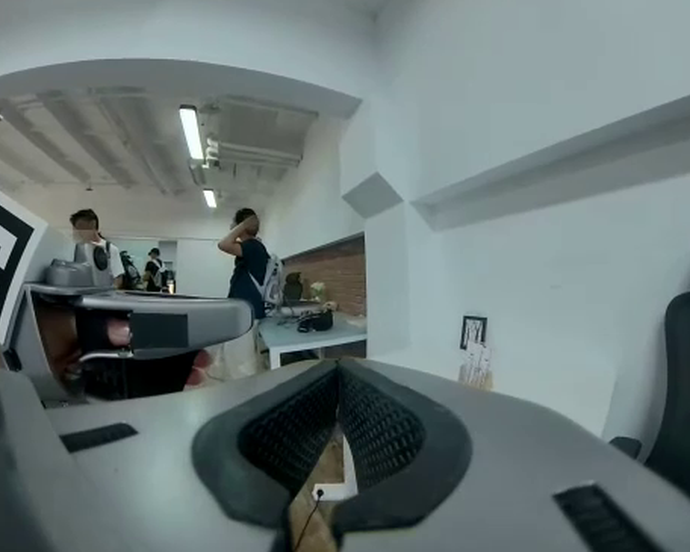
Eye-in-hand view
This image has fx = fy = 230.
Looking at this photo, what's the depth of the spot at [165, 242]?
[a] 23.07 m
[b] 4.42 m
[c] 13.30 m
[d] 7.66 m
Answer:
[b] 4.42 m
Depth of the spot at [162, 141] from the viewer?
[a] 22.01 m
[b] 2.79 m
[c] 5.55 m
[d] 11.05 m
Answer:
[b] 2.79 m
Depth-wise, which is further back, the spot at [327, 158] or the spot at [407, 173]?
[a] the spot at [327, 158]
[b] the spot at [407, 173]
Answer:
[a] the spot at [327, 158]
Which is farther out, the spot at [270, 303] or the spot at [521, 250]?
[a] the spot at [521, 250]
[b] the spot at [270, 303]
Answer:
[b] the spot at [270, 303]
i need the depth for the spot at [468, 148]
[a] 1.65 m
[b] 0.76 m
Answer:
[b] 0.76 m
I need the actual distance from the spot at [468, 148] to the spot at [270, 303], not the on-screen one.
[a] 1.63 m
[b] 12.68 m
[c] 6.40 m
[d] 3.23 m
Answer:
[a] 1.63 m
